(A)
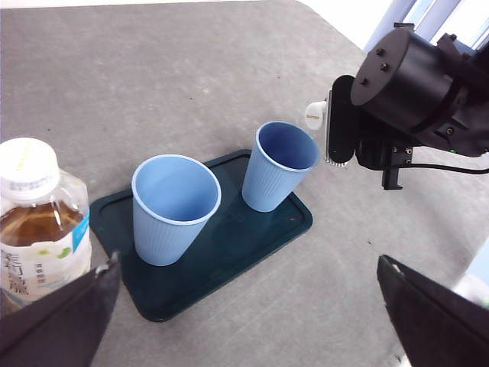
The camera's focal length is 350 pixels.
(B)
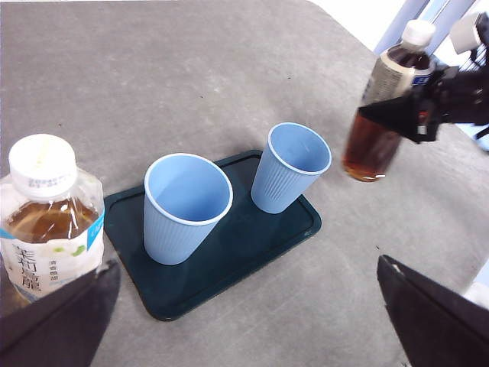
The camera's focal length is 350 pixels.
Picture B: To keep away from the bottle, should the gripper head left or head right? Right
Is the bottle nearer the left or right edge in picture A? Left
